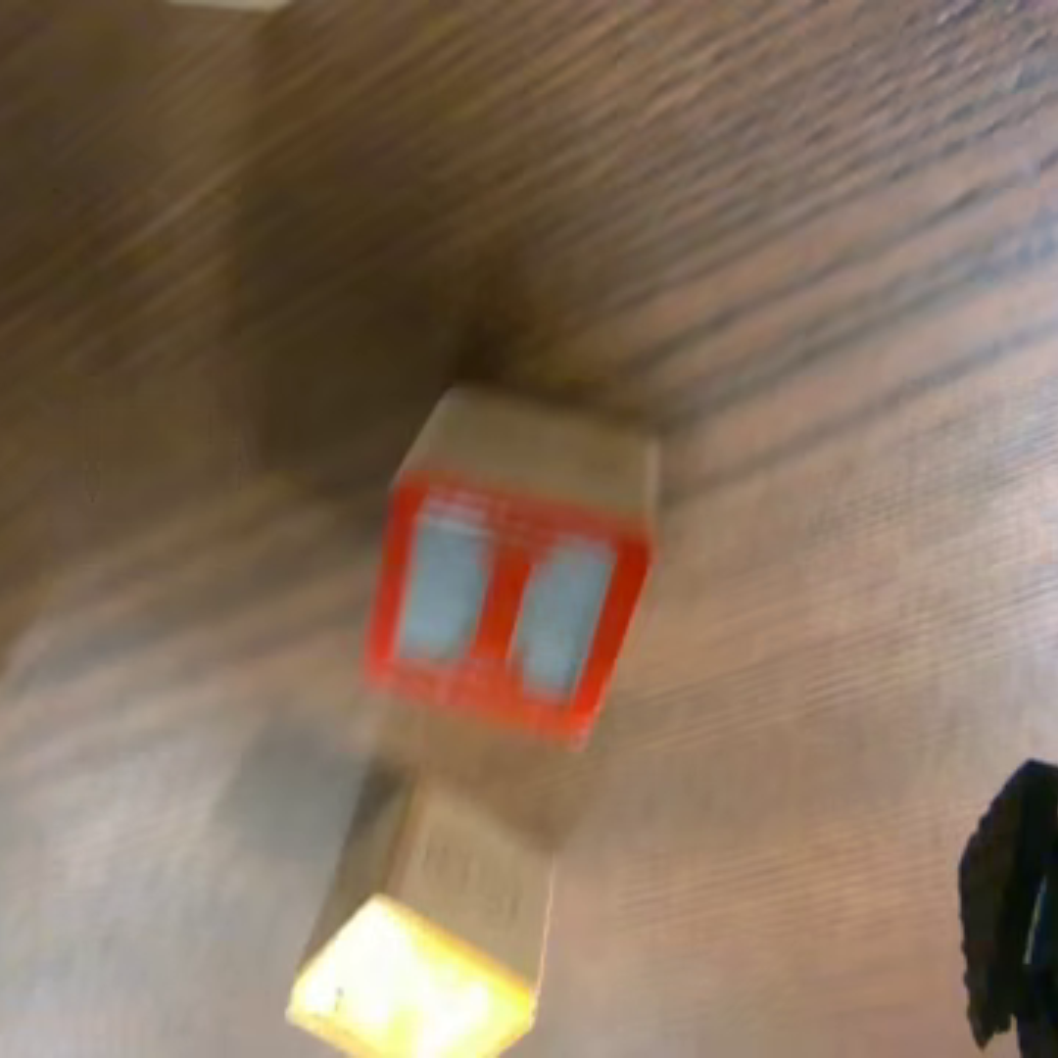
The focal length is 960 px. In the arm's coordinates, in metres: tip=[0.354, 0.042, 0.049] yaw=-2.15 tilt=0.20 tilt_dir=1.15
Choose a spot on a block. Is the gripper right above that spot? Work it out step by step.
Block: pixel (524, 495)
Spot straight below the gripper: (460, 719)
Offset right in the picture ~ 0.006 m
Offset up in the picture ~ 0.029 m
Picture right, in the arm's axes = (cos(yaw), sin(yaw)) = (cos(-2.15), sin(-2.15)) = (-0.547, -0.837)
Picture up, in the arm's axes = (-sin(yaw), cos(yaw)) = (0.837, -0.547)
Move = offset right * picture right + offset up * picture up = 0.006 * (-0.547, -0.837) + 0.029 * (0.837, -0.547) = (0.021, -0.021) m
Goal = tip + move = (0.354, 0.042) + (0.021, -0.021) = (0.375, 0.021) m
Distance to move = sqrt(0.021**2 + (-0.021)**2) = 0.030 m
Lined up (within 0.02 m)? 0.030 >= 0.02, so no
